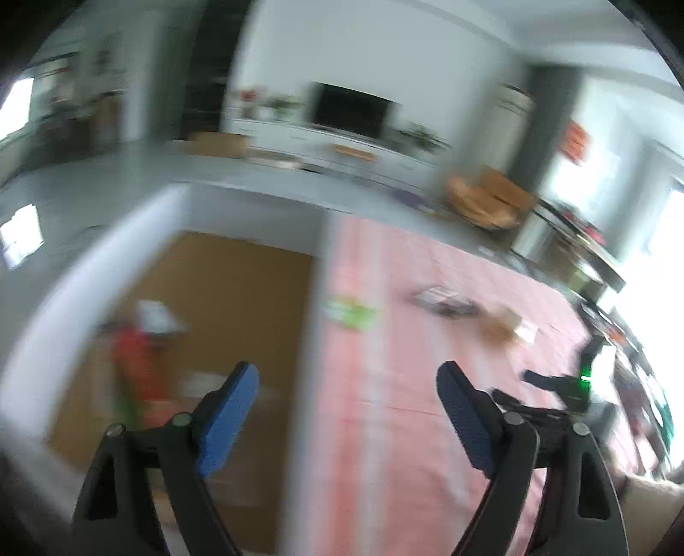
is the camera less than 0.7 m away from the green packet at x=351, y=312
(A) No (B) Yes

(B) Yes

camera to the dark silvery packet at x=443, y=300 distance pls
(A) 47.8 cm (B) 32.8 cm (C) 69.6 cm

(A) 47.8 cm

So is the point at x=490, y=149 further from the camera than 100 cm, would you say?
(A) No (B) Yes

(B) Yes

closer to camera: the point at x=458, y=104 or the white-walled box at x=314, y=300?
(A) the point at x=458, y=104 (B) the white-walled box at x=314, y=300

(B) the white-walled box at x=314, y=300

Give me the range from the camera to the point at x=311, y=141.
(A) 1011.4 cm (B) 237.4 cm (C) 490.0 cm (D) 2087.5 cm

(B) 237.4 cm

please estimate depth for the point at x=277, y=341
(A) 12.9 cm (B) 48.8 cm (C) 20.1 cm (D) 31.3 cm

(D) 31.3 cm

